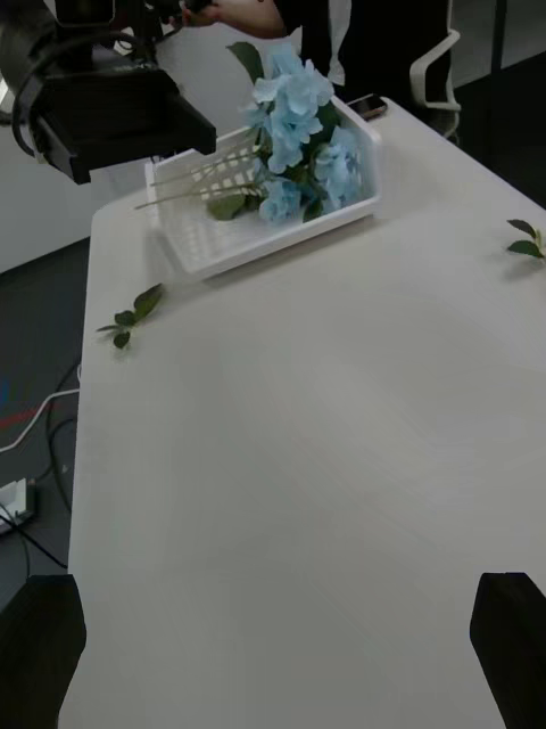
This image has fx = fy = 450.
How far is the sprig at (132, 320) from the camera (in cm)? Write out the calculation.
Real size ≈ 11.5 cm
Opposite edges: (113, 337), (164, 292)
Size in pixels = √((164 - 113)² + (337 - 292)²) = 68 px
Depth = focal length · real size / size in pixels = 450 · 11.5 / 68 = 76.1 cm
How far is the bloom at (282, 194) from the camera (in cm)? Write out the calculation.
Real size ≈ 6.8 cm
Opposite edges: (277, 221), (285, 179)
Size in pixels = √((285 - 277)² + (221 - 179)²) = 43 px
Depth = focal length · real size / size in pixels = 450 · 6.8 / 43 = 71.2 cm
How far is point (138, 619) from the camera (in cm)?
43.2
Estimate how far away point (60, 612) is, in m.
0.090
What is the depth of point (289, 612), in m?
0.399
